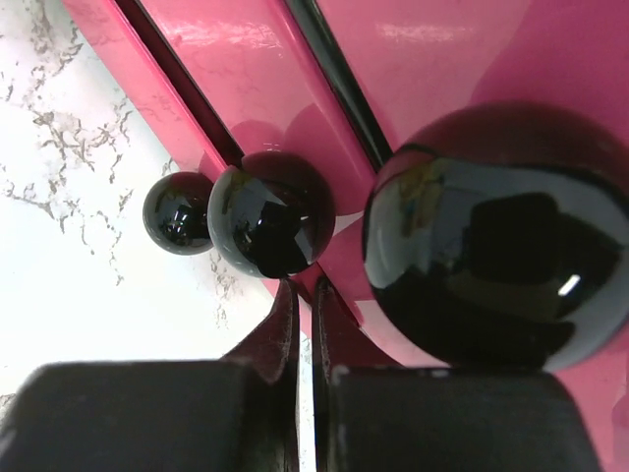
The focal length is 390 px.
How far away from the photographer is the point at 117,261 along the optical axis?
162mm

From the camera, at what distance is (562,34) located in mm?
64

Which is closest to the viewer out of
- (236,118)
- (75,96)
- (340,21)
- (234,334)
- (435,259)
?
(435,259)

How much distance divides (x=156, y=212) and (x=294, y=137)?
6.1 centimetres

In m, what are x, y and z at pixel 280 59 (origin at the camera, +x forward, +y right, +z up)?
(0.098, -0.008, 0.046)

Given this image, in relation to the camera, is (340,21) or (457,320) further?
(340,21)

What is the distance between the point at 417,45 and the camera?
0.078 metres

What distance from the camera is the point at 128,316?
166 mm

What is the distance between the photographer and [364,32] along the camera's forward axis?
0.083 meters

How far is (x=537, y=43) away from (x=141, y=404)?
80 millimetres

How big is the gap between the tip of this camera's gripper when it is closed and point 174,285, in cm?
6.7

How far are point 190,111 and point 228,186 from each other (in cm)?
4.4

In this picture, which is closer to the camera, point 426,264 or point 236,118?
point 426,264

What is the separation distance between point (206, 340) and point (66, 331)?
6.0 cm

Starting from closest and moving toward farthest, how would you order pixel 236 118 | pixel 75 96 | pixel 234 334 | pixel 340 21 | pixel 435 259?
pixel 435 259 < pixel 340 21 < pixel 236 118 < pixel 75 96 < pixel 234 334

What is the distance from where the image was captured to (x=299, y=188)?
0.109m

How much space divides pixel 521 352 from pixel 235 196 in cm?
7.7

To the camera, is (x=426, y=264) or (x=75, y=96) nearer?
(x=426, y=264)

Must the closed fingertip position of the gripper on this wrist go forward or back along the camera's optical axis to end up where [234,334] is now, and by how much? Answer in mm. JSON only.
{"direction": "forward", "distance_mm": 45}

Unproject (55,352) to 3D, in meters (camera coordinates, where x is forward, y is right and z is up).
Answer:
(0.153, -0.104, -0.047)

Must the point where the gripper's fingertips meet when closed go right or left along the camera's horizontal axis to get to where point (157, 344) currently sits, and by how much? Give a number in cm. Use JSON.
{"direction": "left", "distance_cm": 6.9}

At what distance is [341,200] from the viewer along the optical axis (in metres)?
0.120

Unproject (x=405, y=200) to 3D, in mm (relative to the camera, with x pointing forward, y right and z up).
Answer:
(67, 16, 6)

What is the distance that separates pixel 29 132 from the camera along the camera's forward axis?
14.1 cm

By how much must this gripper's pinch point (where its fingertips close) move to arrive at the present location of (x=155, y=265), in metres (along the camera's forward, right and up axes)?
(0.021, -0.068, 0.008)

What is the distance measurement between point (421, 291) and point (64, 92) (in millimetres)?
153

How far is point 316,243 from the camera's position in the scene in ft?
0.378
